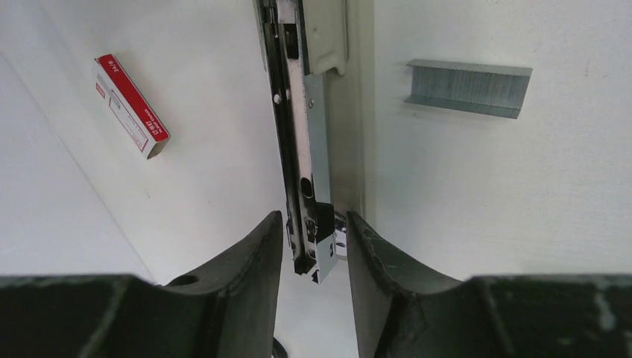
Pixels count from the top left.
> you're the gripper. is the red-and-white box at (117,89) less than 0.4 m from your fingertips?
Yep
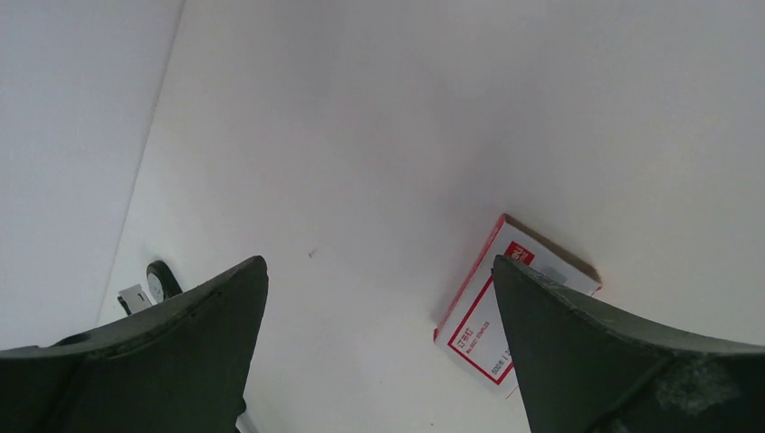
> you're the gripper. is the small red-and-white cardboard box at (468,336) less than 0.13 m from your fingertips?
Yep
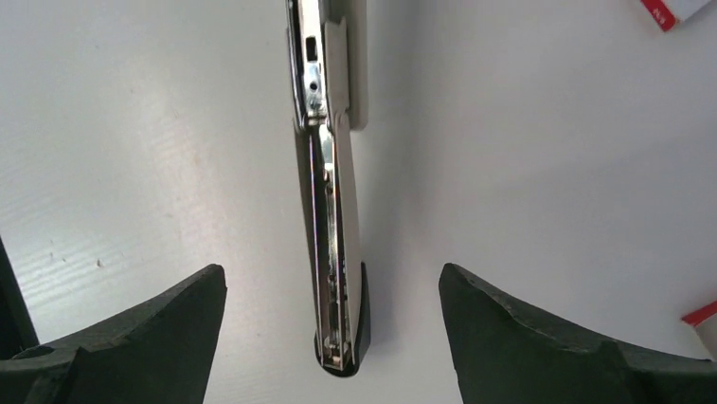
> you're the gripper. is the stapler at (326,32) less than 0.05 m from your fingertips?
Nope
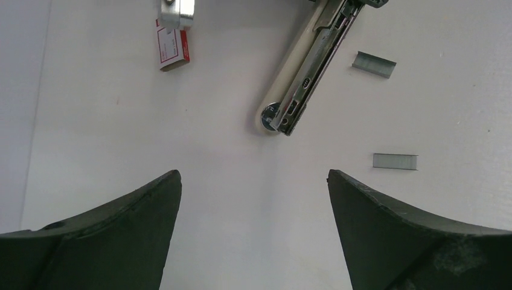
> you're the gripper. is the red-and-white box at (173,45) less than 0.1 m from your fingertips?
Nope
